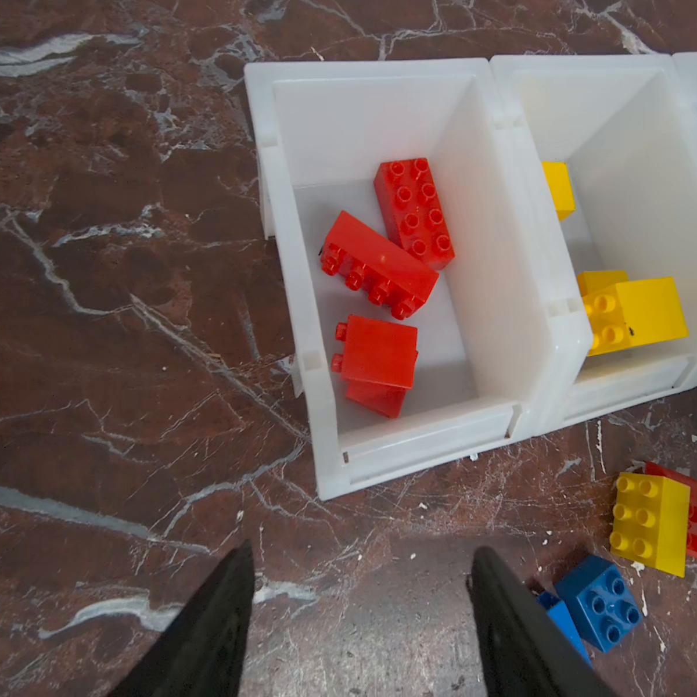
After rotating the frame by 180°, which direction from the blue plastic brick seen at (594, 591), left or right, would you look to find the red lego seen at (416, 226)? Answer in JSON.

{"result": "right"}

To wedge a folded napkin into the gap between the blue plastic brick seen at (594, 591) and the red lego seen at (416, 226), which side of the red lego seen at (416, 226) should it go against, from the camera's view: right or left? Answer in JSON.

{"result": "right"}

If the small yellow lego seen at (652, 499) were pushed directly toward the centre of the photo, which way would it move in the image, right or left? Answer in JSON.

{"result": "left"}

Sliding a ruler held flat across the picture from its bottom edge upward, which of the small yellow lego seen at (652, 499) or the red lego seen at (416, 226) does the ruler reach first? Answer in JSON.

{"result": "the small yellow lego"}

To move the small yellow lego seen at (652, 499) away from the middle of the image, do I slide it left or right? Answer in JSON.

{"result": "right"}

